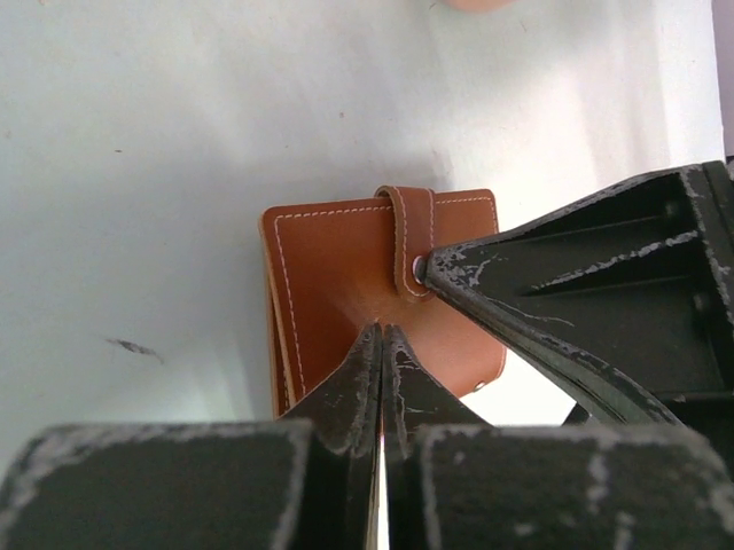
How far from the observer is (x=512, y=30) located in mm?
235

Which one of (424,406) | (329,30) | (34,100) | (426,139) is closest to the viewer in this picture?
(424,406)

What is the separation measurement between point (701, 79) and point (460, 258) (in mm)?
456

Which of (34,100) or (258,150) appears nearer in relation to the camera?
(34,100)

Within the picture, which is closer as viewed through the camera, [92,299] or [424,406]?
[424,406]

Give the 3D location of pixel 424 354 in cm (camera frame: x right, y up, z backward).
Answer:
(2.1, -2.8, -17.2)

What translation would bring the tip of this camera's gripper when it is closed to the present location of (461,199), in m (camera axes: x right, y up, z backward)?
(0.031, 0.046, -0.034)

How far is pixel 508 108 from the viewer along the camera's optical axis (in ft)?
0.764

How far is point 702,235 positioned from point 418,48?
4.95 inches

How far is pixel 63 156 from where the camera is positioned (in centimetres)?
11.3

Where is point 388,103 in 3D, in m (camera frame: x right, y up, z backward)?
(0.008, 0.063, -0.180)

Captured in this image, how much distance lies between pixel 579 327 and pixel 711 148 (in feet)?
1.613

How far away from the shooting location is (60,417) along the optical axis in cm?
11.4

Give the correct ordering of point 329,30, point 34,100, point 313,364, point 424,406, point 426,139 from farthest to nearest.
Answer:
1. point 426,139
2. point 329,30
3. point 313,364
4. point 34,100
5. point 424,406

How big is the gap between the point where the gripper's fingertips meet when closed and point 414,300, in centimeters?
2.1

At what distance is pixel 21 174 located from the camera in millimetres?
108

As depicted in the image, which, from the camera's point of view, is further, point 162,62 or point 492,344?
point 492,344

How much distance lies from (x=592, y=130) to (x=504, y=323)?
215 mm

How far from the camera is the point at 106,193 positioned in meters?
0.119

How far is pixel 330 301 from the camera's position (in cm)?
14.4

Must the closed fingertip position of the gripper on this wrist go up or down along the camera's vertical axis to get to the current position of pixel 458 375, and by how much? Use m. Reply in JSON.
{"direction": "down", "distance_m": 0.020}

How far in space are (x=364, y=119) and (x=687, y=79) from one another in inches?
15.94

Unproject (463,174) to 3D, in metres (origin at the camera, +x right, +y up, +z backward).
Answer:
(0.042, 0.043, -0.211)

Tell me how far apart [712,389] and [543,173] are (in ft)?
0.561

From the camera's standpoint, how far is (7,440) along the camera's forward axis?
0.353 ft

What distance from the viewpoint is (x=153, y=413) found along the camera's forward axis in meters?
0.127

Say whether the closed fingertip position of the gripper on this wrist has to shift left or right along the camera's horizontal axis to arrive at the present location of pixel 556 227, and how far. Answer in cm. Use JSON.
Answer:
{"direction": "right", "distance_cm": 5.2}
